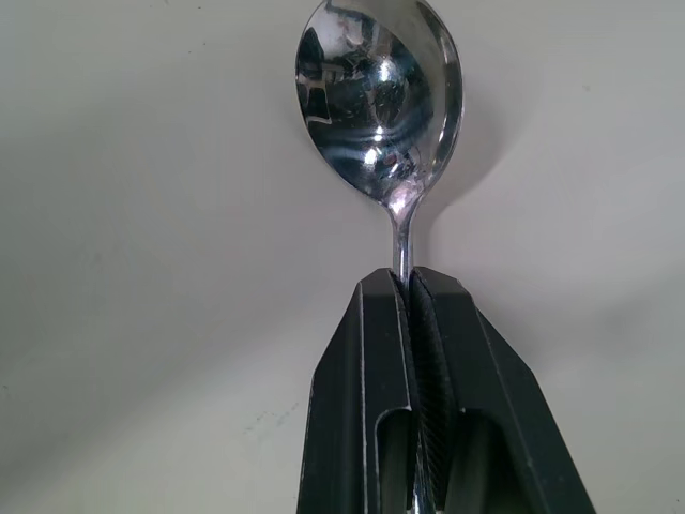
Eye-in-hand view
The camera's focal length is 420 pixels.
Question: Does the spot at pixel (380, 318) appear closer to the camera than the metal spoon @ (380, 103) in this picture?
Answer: Yes

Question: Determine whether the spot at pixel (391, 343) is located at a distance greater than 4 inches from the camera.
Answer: No

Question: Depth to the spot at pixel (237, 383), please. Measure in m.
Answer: The depth is 0.104 meters.

